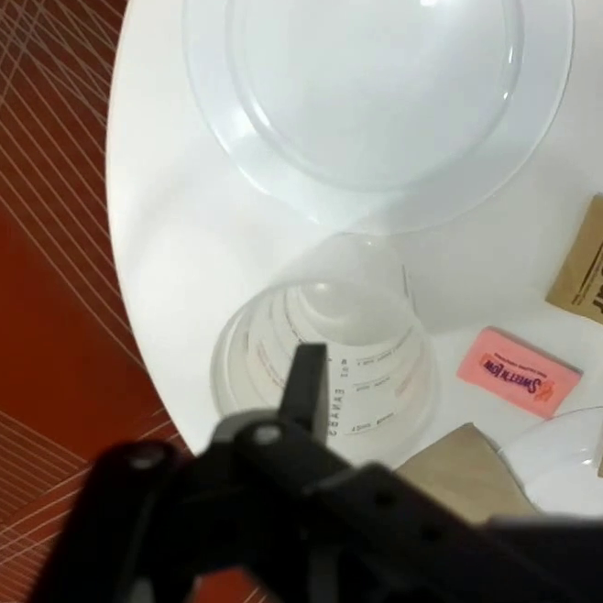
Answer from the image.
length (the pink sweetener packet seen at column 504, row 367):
6 centimetres
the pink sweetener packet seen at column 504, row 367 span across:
3 centimetres
